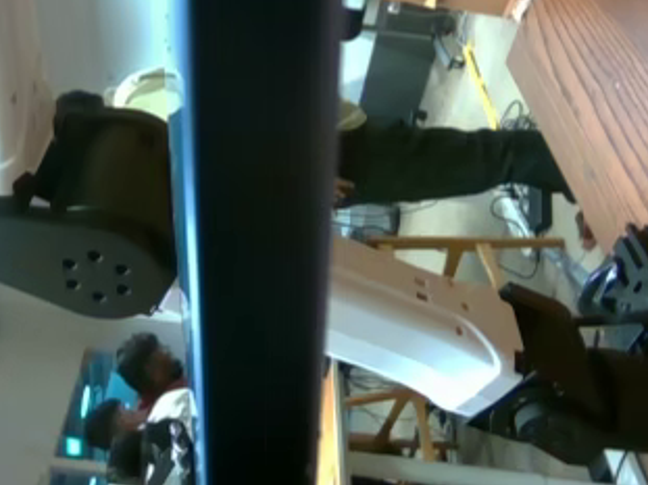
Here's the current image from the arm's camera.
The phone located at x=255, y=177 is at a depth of 44 mm.
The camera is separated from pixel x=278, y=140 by 43 mm.
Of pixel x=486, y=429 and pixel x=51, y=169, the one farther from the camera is pixel x=486, y=429.
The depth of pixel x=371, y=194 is 1679 mm.
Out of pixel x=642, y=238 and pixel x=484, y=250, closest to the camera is pixel x=642, y=238.
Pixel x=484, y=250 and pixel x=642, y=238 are 1691 mm apart.
